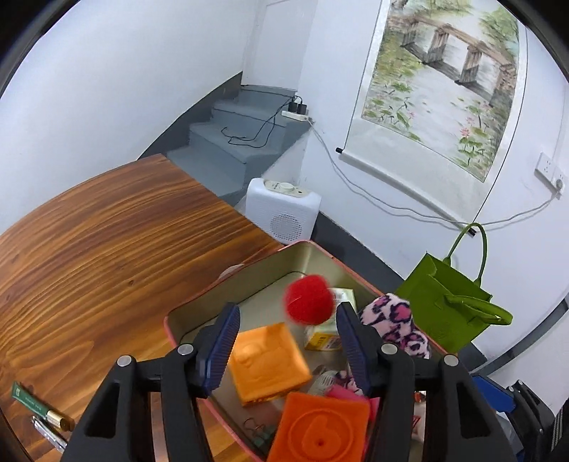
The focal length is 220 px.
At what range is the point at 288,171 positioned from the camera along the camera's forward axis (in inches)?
50.60

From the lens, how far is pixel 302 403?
108mm

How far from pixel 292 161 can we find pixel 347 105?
0.487 metres

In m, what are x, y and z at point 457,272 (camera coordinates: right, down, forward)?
(0.475, 0.063, 0.471)

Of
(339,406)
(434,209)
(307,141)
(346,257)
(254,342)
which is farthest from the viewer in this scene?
(346,257)

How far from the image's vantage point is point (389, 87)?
0.683 m

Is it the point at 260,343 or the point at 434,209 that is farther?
the point at 434,209

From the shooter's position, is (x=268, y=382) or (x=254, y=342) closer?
(x=268, y=382)

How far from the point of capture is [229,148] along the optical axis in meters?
1.155

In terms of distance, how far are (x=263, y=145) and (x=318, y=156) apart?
0.331 m

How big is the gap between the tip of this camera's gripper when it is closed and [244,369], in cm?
6.0

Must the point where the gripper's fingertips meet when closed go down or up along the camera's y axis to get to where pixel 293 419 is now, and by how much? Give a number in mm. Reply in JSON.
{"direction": "down", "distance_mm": 64}

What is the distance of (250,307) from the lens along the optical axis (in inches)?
9.23

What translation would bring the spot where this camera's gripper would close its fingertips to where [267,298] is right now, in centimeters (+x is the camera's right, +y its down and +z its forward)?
(-2.2, 2.1, 11.6)

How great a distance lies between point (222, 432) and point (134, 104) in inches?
71.37

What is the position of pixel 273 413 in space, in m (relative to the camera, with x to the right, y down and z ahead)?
(-0.012, 0.146, 0.155)

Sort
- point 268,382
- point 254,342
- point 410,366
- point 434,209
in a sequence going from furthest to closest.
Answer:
point 434,209
point 254,342
point 268,382
point 410,366

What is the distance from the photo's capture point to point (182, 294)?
0.768ft

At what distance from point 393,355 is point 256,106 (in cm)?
177.8

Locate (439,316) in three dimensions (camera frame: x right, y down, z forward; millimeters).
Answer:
(393, 172, 445)

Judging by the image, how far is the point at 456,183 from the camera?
0.675 meters

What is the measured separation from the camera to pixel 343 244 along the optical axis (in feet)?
4.275

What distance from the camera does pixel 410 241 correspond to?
3.134ft

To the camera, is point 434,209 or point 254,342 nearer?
point 254,342

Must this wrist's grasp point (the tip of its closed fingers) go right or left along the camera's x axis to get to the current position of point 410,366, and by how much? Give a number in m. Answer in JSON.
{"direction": "right", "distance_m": 0.045}

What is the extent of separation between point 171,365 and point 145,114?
179.8 centimetres

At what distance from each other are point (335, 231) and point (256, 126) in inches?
32.56
